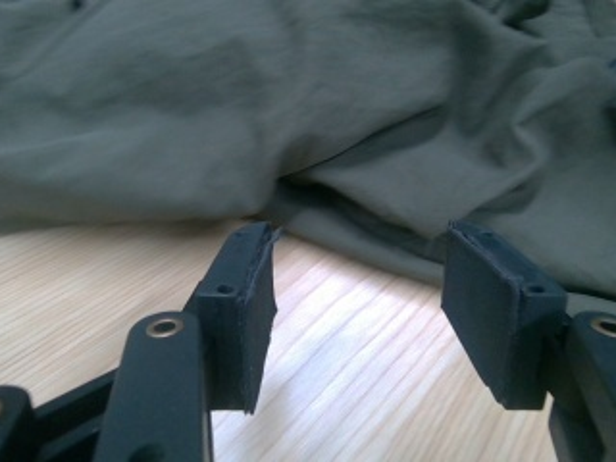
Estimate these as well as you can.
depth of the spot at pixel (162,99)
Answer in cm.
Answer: It's roughly 16.5 centimeters from the lens.
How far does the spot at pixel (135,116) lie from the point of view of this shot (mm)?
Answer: 165 millimeters from the camera.
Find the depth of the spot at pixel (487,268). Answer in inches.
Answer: 3.1 inches, roughly.
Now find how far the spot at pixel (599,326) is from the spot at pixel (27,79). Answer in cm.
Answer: Straight line: 21.5 centimeters.
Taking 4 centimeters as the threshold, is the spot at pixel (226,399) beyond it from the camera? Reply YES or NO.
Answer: YES.
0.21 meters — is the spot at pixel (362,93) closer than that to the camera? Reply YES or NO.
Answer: YES.
